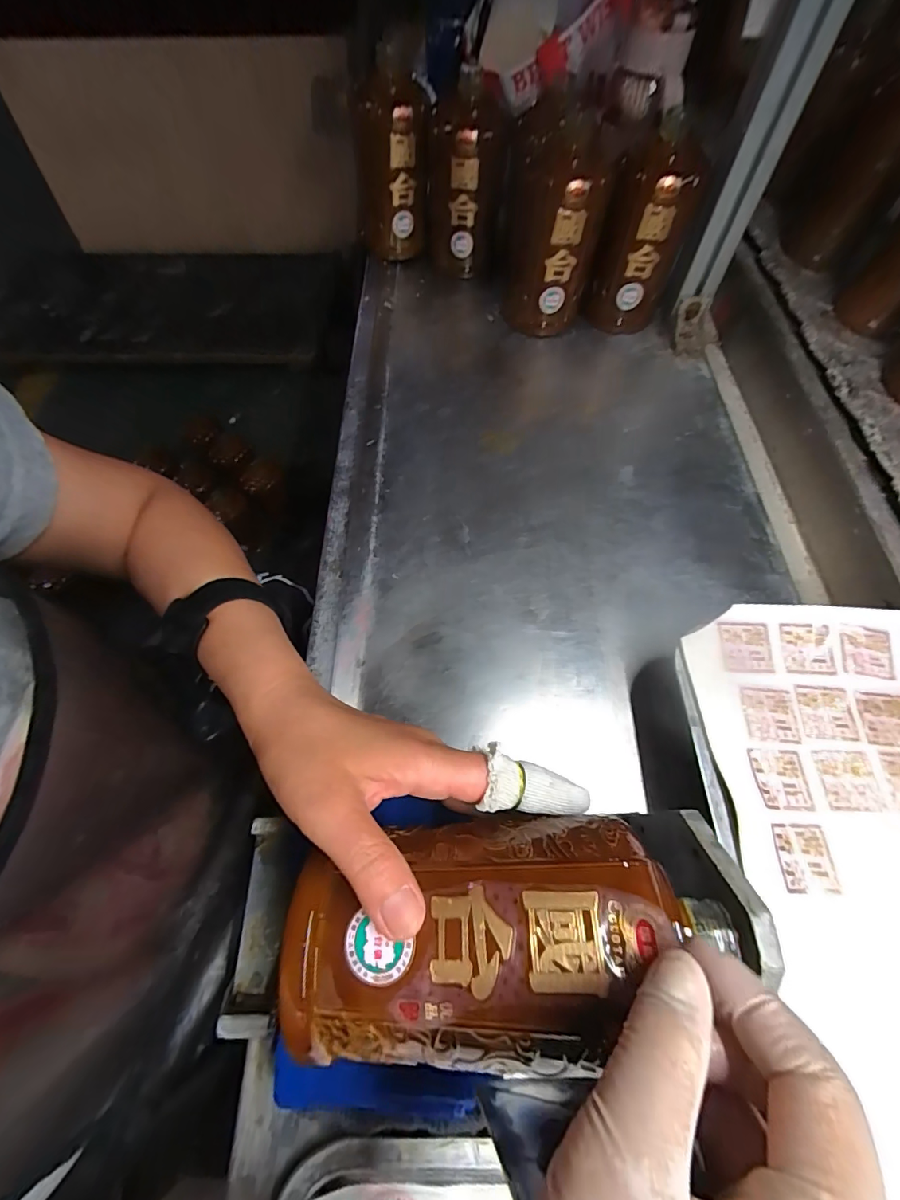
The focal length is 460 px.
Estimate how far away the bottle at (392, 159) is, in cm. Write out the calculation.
Opposite edges: (392, 29), (392, 262)
Real size ≈ 27.1 cm
Size in the image = 262 − 29 = 233 px
Distance from the camera = focal length × real size ÷ size in the image = 460 × 27.1 ÷ 233 = 53.5 cm
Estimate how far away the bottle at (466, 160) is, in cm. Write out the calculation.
Opposite edges: (471, 66), (458, 279)
Real size ≈ 25.0 cm
Size in the image = √((471 − 458)² + (279 − 66)²) = 213 px
Distance from the camera = focal length × real size ÷ size in the image = 460 × 25.0 ÷ 213 = 54.0 cm
